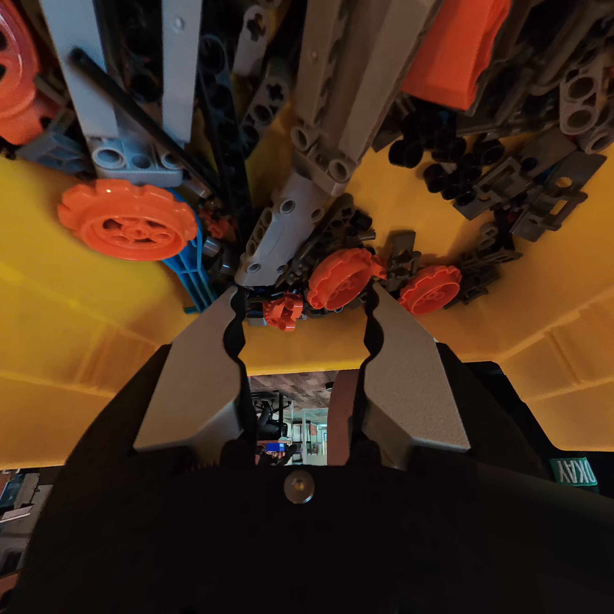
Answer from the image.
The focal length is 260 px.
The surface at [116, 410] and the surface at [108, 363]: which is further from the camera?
the surface at [108, 363]

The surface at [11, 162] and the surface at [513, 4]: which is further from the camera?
the surface at [11, 162]

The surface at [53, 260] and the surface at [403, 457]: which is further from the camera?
the surface at [53, 260]

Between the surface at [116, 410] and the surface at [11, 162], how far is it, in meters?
0.080 m

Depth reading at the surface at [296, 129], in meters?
0.081 m

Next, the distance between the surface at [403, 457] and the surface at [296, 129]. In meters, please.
0.099 m

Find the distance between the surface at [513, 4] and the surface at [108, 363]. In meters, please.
0.160 m

